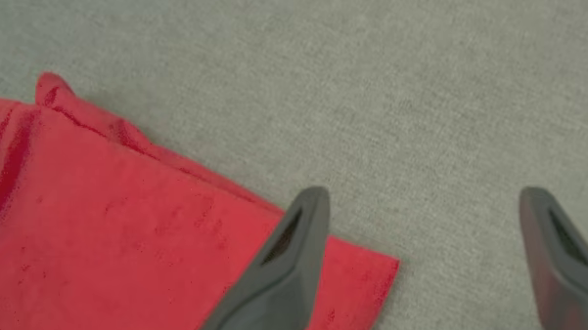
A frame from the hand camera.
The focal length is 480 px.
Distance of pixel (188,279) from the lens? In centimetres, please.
25.2
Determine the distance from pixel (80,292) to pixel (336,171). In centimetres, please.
13.7
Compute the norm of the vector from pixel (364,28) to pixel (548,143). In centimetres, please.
13.1
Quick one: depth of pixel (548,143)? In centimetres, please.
24.0
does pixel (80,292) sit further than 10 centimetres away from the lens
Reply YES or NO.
YES
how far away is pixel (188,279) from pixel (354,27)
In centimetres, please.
17.2
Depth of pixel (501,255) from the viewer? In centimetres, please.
22.6
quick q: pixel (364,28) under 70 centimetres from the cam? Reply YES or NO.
YES
